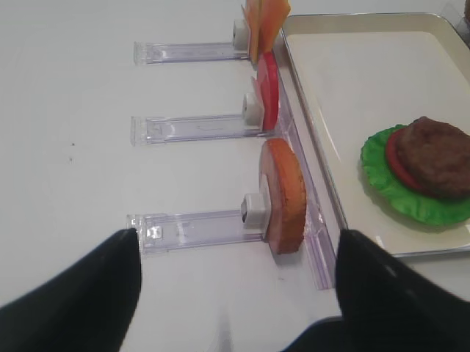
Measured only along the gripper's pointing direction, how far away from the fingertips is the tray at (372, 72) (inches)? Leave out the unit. 15.4
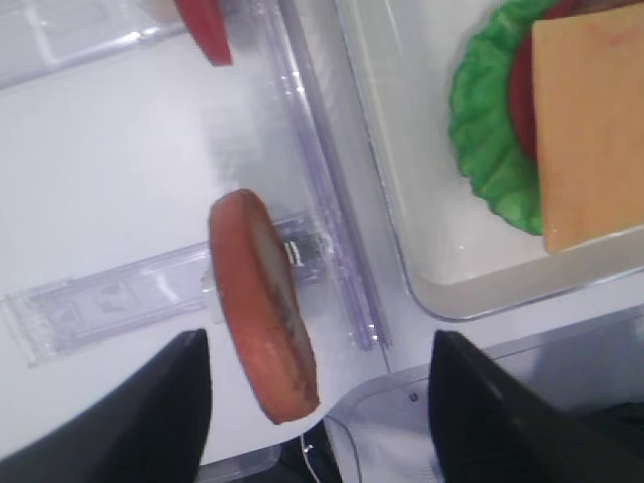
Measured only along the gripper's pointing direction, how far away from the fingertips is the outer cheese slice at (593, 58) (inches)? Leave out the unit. 4.1
